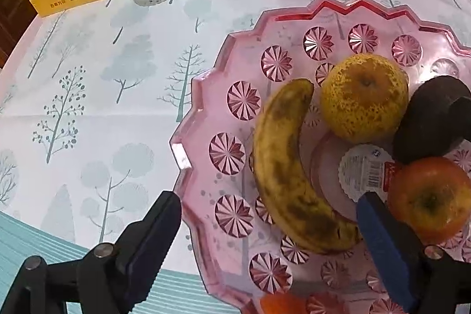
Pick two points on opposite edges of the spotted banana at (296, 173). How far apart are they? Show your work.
True size ~ 11.4 cm
Edge pixels: (272, 94), (321, 254)
Apparent size = sqrt((321 - 272)**2 + (254 - 94)**2) = 167 px
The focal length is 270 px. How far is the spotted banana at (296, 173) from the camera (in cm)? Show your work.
Depth = focal length * true size / apparent size = 270 * 11.4 / 167 = 18.4 cm
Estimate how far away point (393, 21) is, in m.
0.218
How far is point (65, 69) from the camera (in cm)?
29.1
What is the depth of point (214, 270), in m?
0.127
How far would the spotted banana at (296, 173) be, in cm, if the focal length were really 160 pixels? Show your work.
Depth = focal length * true size / apparent size = 160 * 11.4 / 167 = 10.9 cm
